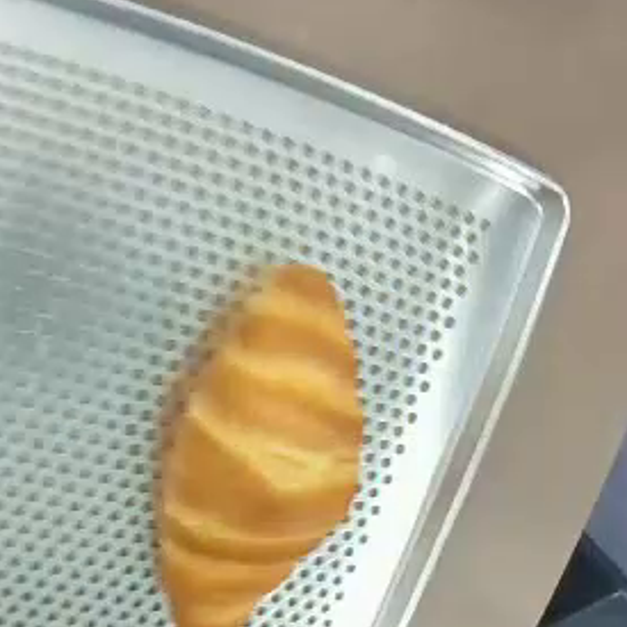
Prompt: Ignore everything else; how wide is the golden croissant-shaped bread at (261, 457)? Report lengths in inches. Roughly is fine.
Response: 3

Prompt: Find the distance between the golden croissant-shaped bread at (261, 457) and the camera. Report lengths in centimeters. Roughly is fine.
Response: 27

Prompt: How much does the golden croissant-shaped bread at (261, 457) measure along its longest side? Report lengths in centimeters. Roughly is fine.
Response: 13

